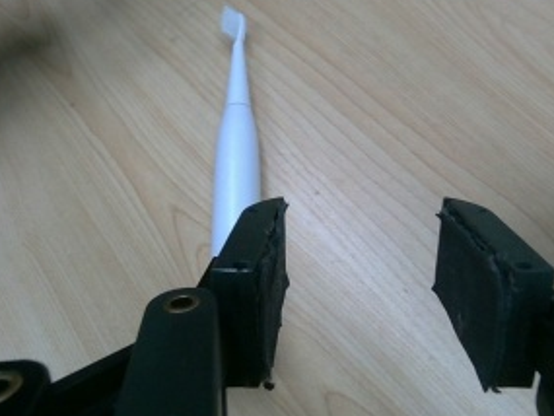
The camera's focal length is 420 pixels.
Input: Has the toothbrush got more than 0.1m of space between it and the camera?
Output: Yep.
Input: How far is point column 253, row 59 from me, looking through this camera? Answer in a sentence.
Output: Point column 253, row 59 sits about 0.278m away.
